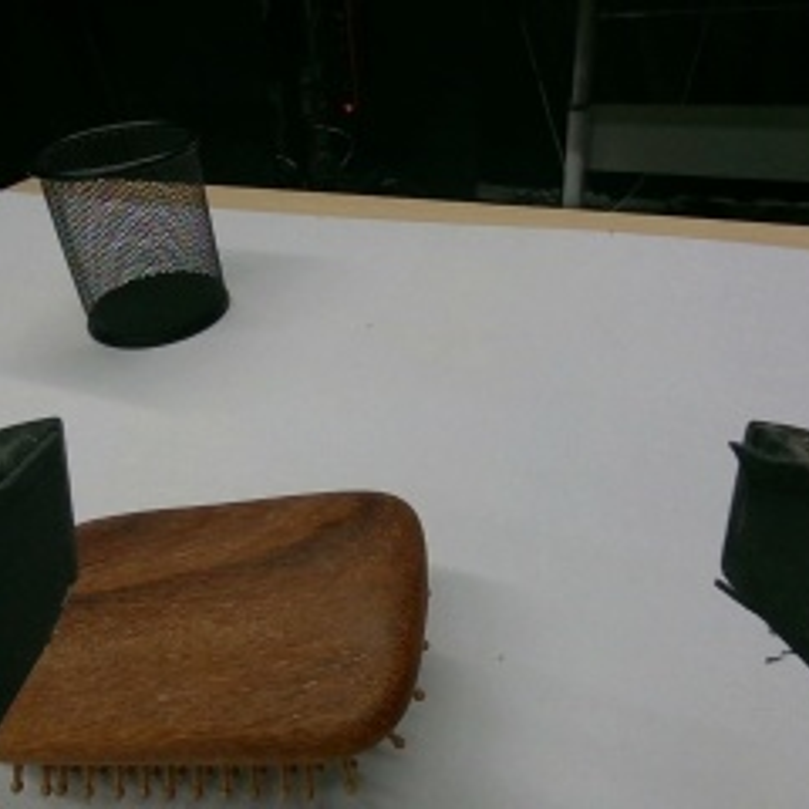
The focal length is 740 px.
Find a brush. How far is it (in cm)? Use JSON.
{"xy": [220, 679], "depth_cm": 16.5}
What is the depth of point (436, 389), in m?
0.332
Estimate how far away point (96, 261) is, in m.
0.370
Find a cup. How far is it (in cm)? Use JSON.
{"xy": [123, 180], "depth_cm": 34.4}
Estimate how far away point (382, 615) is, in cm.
16.9
